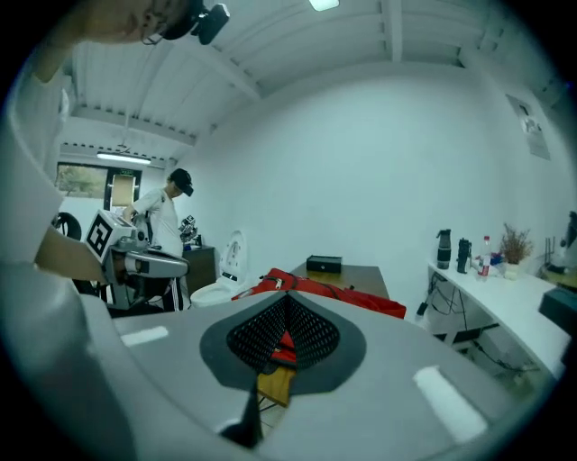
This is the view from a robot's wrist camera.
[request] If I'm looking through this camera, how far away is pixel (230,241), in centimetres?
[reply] 154.1 cm
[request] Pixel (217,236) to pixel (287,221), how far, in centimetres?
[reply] 114.0 cm
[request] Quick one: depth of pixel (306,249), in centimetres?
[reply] 116.5 cm
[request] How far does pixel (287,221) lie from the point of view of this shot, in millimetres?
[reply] 1249 mm
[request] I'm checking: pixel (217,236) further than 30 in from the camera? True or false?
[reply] True
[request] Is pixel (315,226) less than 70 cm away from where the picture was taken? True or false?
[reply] False
